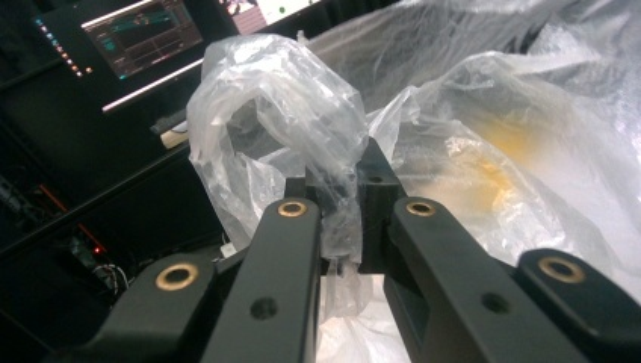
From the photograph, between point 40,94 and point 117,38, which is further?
point 40,94

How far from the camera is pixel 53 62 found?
1420 millimetres

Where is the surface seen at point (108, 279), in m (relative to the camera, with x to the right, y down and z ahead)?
(-1.002, 0.462, 1.539)

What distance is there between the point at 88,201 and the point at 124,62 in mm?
669

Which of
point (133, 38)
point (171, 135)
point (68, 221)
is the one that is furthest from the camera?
point (133, 38)

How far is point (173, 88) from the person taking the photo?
161.1 centimetres

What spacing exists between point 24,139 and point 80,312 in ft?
2.815

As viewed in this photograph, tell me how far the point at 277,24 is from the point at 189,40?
38.6 cm

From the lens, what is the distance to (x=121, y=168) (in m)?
1.674

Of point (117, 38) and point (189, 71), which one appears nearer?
point (117, 38)

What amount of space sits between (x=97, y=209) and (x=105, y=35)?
0.734 metres

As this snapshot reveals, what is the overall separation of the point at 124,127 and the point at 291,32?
0.945 meters

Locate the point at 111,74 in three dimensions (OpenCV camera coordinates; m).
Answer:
(-0.800, -0.409, 1.246)

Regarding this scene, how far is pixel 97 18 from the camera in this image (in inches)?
46.49

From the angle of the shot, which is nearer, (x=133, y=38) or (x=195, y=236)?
(x=133, y=38)

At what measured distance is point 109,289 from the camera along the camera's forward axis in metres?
1.514

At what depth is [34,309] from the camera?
1011 millimetres

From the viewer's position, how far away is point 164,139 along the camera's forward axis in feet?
3.656

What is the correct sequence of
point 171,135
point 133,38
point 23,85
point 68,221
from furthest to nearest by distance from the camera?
1. point 23,85
2. point 133,38
3. point 171,135
4. point 68,221

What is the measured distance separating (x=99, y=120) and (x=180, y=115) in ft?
2.002

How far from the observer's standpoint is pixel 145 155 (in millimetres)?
1694

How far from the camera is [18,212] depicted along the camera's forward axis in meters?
1.436

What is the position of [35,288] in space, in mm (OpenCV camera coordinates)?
(-921, 345, 1053)
